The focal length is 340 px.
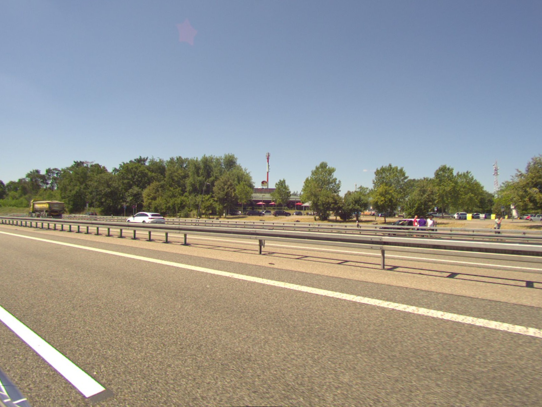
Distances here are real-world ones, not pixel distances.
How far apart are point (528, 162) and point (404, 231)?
68.7 ft

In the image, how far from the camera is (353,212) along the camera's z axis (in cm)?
4709

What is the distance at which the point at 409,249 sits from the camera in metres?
7.47

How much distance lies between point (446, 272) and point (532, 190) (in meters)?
32.6

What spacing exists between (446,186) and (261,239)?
194 feet

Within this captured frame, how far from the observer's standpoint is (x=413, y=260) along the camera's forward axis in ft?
34.1

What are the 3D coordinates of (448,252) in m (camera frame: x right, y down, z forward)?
(3.61, 0.96, 6.99)

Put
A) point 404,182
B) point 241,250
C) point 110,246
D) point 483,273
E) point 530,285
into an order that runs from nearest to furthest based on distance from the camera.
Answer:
point 530,285 → point 483,273 → point 241,250 → point 110,246 → point 404,182

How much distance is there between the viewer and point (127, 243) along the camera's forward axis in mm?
14166

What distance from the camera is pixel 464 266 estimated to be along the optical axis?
9.16 meters

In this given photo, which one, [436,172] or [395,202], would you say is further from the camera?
[436,172]

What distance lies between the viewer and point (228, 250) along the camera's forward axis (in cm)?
1210

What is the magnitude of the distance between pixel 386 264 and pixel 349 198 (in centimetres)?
3866

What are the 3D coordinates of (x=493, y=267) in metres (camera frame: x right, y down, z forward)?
(5.86, 1.65, 9.11)

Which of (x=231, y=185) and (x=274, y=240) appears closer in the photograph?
(x=274, y=240)

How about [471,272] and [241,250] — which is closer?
[471,272]

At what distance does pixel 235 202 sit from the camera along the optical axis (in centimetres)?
6383

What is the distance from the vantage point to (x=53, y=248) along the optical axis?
1252 centimetres

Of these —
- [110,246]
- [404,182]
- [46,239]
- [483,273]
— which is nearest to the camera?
[483,273]

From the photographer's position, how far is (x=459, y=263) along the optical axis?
9.90 meters

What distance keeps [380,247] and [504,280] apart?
2.47m

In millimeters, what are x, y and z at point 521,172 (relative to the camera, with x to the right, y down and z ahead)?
(25946, -3099, 35931)

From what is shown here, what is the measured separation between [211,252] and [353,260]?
4.70 meters
